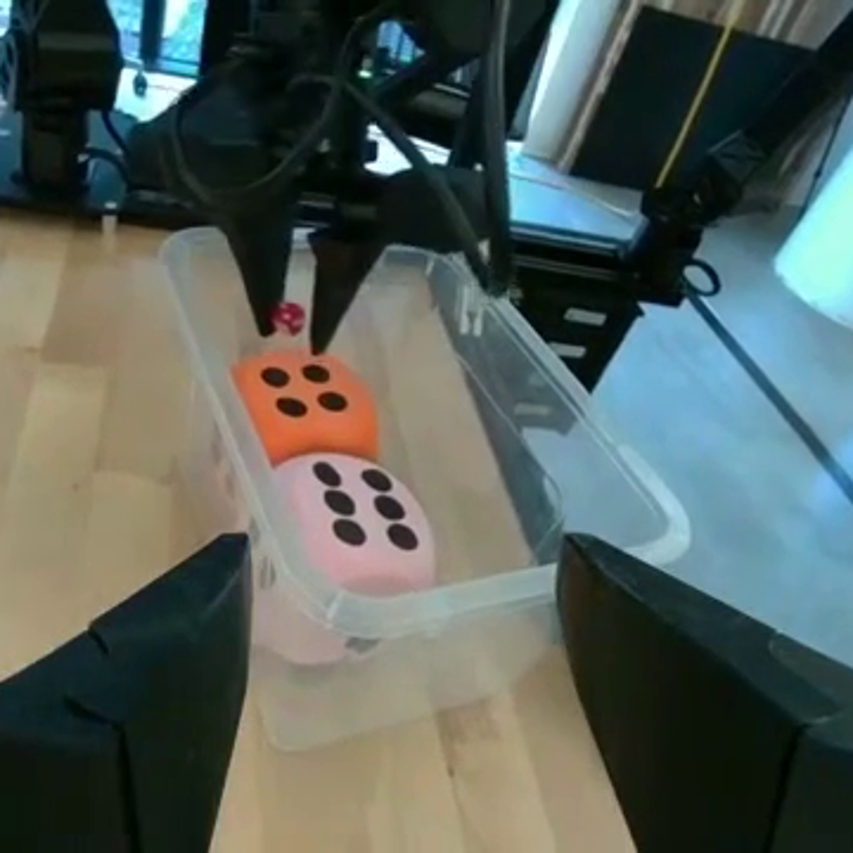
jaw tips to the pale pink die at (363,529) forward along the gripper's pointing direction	9 inches
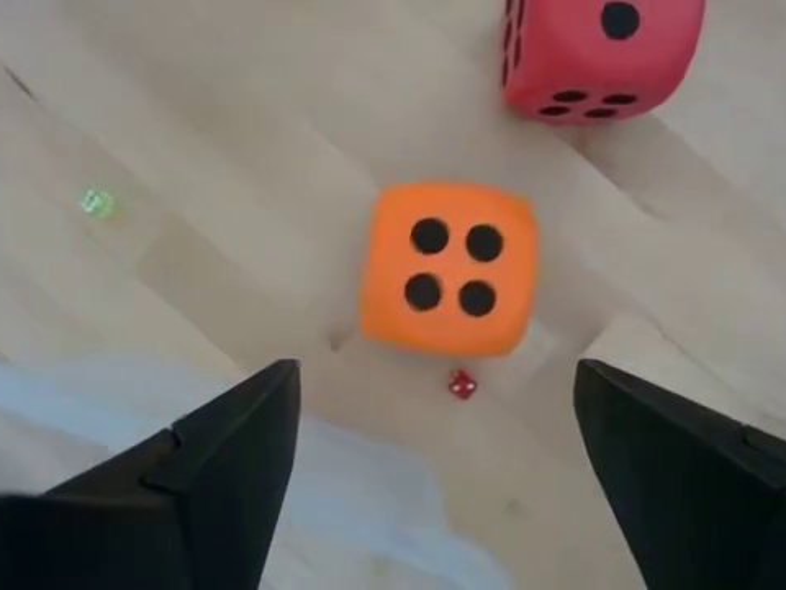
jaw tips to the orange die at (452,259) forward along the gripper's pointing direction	6 inches
